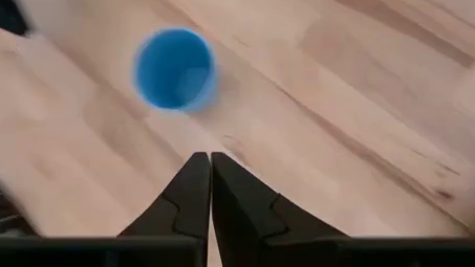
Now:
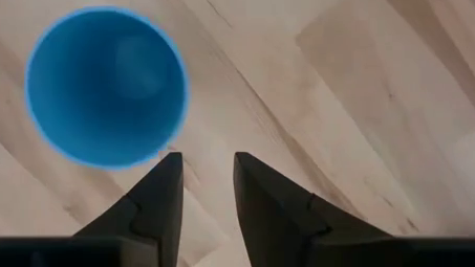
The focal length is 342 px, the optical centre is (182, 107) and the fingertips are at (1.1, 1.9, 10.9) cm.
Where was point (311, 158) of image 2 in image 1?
[335, 125]
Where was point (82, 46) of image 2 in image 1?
[161, 69]
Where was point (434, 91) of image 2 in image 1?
[415, 57]
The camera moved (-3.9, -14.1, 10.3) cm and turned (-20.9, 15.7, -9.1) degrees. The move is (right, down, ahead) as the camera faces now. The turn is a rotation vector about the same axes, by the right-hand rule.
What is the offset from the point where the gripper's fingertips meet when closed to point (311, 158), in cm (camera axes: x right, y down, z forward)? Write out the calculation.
Same point in image 1: (335, 125)
Lens distortion: small
Corrected for the turn = (335, 125) rotated by (20.9, -15.7, 9.1) degrees = (241, 16)
Parallax in y = 16 − 158 = -142 px
Pixels from centre = 16 − 107 = -91 px
Depth = (focal length × move down − pixels from centre × move ahead) ÷ parallax = (342 × (-14.1) − (-91) × 10.3) ÷ (-142) = (-4822.2 − (-937.3)) ÷ (-142) = -3884.9 ÷ (-142) = 27.4 cm
Right of the camera = (x − centre x) × depth ÷ focal length = (311 − 182) × 27.4 ÷ 342 = 10.3 cm
Down from the camera = (y − centre y) × depth ÷ focal length = (158 − 107) × 27.4 ÷ 342 = 4.1 cm
Offset = (right, down, depth) − fingertips = (10.3, 4.1, 27.4) − (1.1, 1.9, 10.9) = (9.2, 2.2, 16.5) cm
Would closing now pinch that exact spot? no
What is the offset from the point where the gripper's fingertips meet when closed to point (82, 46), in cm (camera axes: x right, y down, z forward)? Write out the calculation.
Same point in image 1: (161, 69)
Lens distortion: small
Corrected for the turn = (161, 69) rotated by (20.9, -15.7, 9.1) degrees = (72, -88)
Parallax in y = -88 − 46 = -134 px
Pixels from centre = -88 − 107 = -195 px
Depth = (focal length × move down − pixels from centre × move ahead) ÷ parallax = (342 × (-14.1) − (-195) × 10.3) ÷ (-134) = (-4822.2 − (-2008.5)) ÷ (-134) = -2813.7 ÷ (-134) = 21.0 cm
Right of the camera = (x − centre x) × depth ÷ focal length = (82 − 182) × 21.0 ÷ 342 = -6.1 cm
Down from the camera = (y − centre y) × depth ÷ focal length = (46 − 107) × 21.0 ÷ 342 = -3.7 cm
Offset = (right, down, depth) − fingertips = (-6.1, -3.7, 21.0) − (1.1, 1.9, 10.9) = (-7.2, -5.6, 10.1) cm
Would closing now pinch that exact spot? no
